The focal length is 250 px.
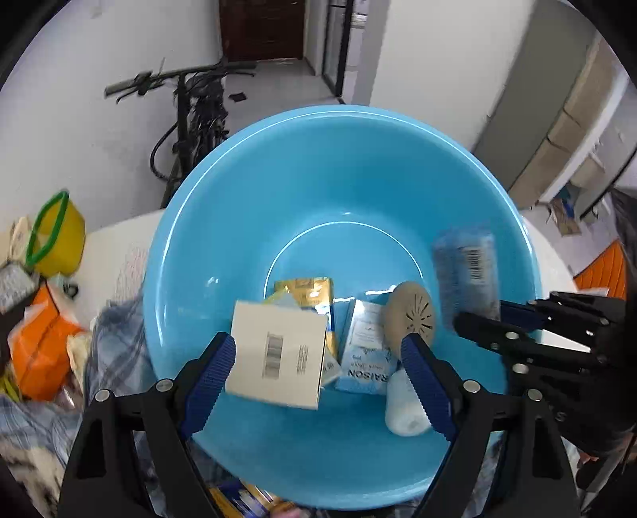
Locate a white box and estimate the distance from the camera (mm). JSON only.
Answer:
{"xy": [279, 359], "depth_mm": 133}

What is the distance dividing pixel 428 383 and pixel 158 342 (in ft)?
0.463

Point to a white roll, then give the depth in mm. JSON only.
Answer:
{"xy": [404, 411], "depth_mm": 147}

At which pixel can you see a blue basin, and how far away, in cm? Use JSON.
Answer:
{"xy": [342, 167], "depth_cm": 22.1}

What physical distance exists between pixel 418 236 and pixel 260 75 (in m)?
3.254

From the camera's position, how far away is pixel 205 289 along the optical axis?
163mm

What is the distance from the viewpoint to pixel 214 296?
173 millimetres

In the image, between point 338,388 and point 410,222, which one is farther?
point 410,222

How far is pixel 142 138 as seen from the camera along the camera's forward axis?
89.7cm

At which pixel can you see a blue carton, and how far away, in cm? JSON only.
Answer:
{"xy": [366, 351], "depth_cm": 21.4}

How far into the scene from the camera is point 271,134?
0.168 m

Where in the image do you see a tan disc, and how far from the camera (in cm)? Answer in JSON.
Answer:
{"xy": [410, 315], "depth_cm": 20.9}

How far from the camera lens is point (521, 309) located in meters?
0.122

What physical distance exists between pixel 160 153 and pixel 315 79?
213.7cm

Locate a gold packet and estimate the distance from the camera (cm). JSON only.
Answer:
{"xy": [309, 293], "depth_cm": 22.7}

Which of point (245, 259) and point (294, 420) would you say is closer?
point (294, 420)

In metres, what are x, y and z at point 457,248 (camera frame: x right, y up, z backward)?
(0.088, 0.013, -0.136)

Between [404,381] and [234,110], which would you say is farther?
[234,110]

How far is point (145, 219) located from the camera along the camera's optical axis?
1.016ft

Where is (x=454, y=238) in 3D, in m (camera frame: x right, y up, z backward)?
(0.087, 0.019, -0.138)

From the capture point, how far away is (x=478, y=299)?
13.2 centimetres

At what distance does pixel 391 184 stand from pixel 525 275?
15.9 centimetres

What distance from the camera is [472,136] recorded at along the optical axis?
4.561ft
